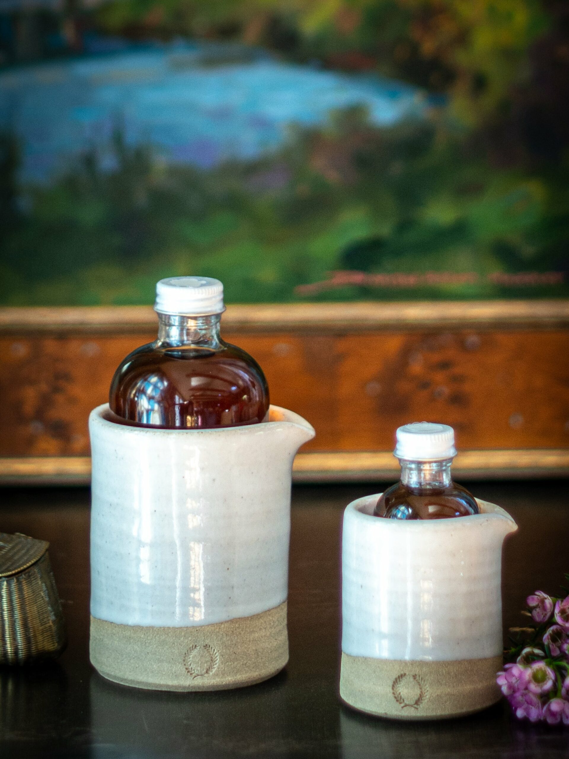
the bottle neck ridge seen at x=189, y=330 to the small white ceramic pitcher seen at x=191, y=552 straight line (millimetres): 86
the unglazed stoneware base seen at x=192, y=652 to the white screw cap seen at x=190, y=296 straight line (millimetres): 138
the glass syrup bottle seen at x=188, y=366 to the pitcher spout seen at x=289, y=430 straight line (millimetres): 47
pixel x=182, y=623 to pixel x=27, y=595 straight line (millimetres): 71
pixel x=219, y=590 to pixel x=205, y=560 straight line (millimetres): 13
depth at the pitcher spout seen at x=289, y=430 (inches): 25.9
